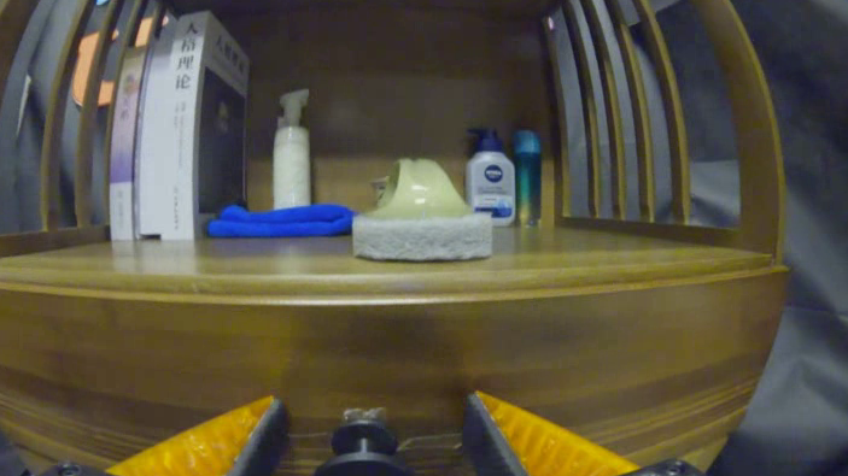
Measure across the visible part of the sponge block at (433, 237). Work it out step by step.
True size ≈ 6.5 cm
Opposite edges: (352, 240), (492, 235)
Size in pixels = sqrt((492 - 352)^2 + (240 - 235)^2) = 140 px
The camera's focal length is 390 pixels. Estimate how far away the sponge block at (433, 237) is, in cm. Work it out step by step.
Distance from the camera = focal length * true size / size in pixels = 390 * 6.5 / 140 = 18.1 cm
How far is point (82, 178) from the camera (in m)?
0.283
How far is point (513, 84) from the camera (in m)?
0.462
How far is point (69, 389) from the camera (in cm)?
13.6
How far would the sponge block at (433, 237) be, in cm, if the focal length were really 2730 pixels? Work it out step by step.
Distance from the camera = focal length * true size / size in pixels = 2730 * 6.5 / 140 = 126.8 cm
